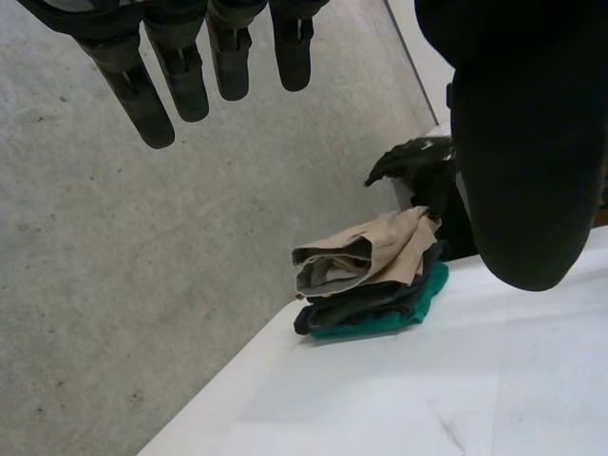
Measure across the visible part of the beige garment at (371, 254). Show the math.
Physical span ≈ 22.1 cm
Opposite edges: (301, 270), (435, 240)
Apparent span = √((435 − 301)² + (270 − 240)²) = 137 px
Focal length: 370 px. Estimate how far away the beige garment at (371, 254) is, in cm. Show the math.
Depth = focal length × physical span ÷ apparent span = 370 × 22.1 ÷ 137 = 59.7 cm
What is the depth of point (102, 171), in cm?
68.6
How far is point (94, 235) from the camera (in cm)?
64.5
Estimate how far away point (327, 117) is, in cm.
140.1
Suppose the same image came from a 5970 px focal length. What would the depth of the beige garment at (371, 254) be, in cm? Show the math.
Depth = focal length × physical span ÷ apparent span = 5970 × 22.1 ÷ 137 = 963.0 cm
